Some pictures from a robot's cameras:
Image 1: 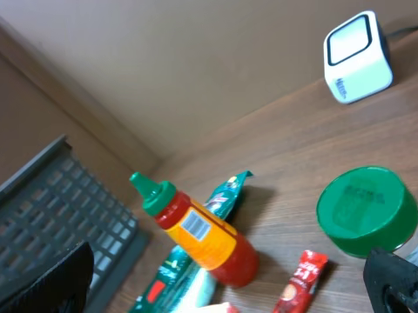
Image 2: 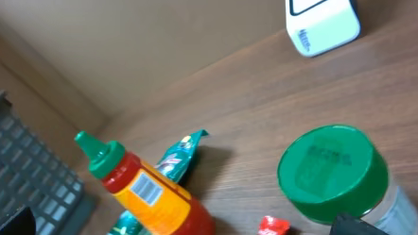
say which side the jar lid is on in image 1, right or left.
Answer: right
